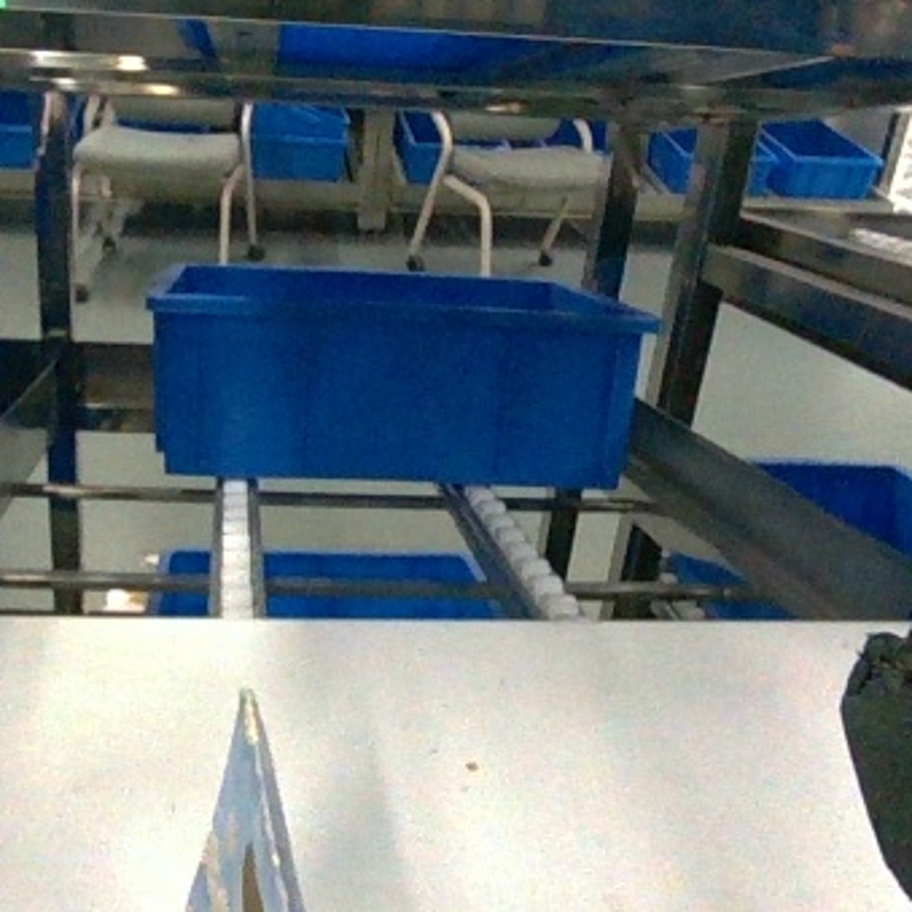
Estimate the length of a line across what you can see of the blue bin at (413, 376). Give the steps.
True size: about 44.4 cm
Opposite edges: (158, 370), (634, 383)
Size in pixels = sqrt((634 - 158)^2 + (383 - 370)^2) = 476 px
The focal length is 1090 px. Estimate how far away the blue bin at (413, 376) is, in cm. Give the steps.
Depth = focal length * true size / size in pixels = 1090 * 44.4 / 476 = 101.7 cm
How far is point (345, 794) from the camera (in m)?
0.478
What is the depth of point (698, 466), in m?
1.018
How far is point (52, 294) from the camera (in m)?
1.242
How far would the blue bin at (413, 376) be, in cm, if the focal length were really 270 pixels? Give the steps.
Depth = focal length * true size / size in pixels = 270 * 44.4 / 476 = 25.2 cm
